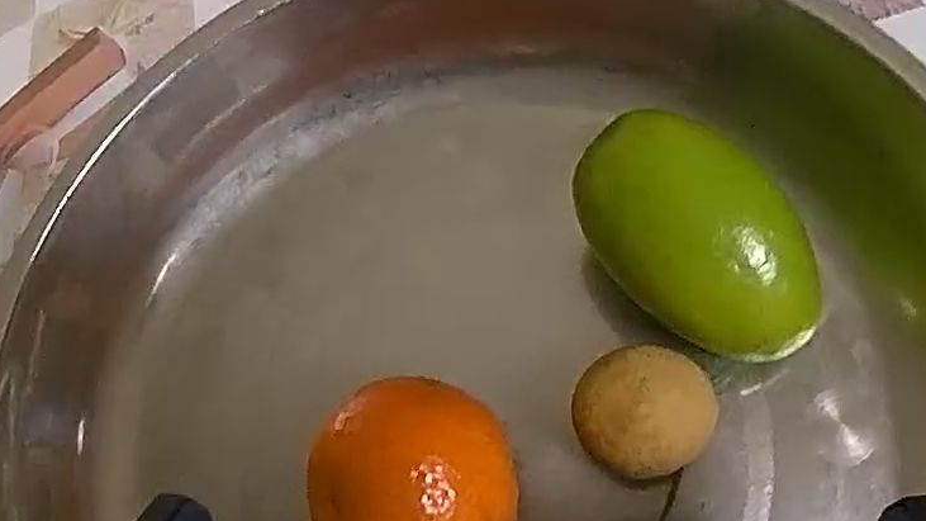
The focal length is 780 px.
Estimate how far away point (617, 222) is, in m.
0.142
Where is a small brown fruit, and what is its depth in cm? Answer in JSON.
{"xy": [644, 406], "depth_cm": 13.4}
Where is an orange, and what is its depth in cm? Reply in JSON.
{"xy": [412, 486], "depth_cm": 12.1}
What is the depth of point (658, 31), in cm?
17.1
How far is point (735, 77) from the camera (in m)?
0.167
